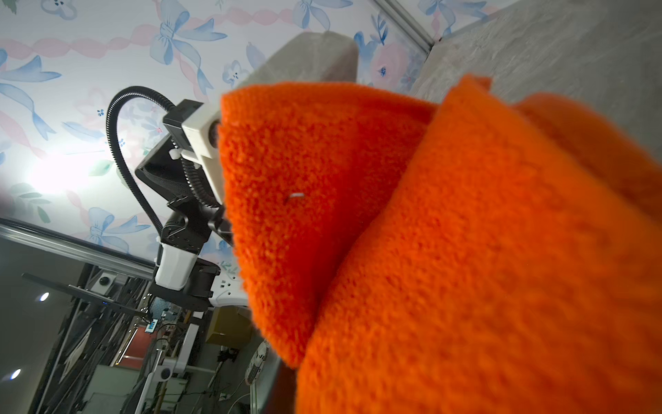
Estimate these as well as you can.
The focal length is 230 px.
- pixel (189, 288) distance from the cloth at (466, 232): 0.557 m
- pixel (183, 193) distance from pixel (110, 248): 0.650 m
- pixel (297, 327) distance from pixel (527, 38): 0.667 m
